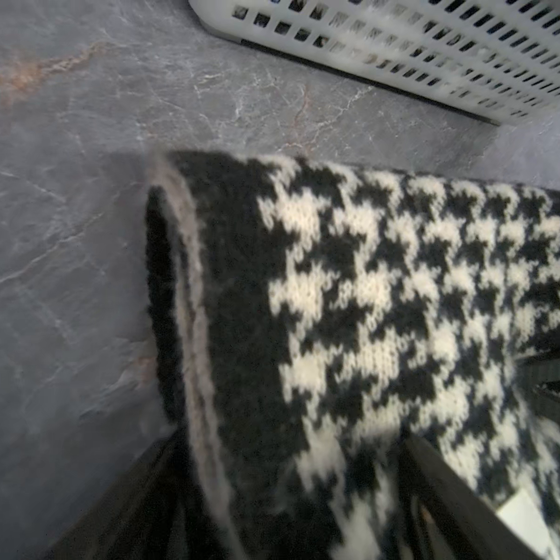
Along the gripper's own axes, the black-and-white houndstooth scarf at (355, 296) is offset from the fingertips by 26 millimetres right, 32 millimetres up and 33 millimetres forward.
In its own frame, the gripper should go toward the basket at (504, 59) by 126 millimetres right and 110 millimetres up.
In the gripper's forward direction, the gap from the tips to the basket at (504, 59) measures 145 millimetres.
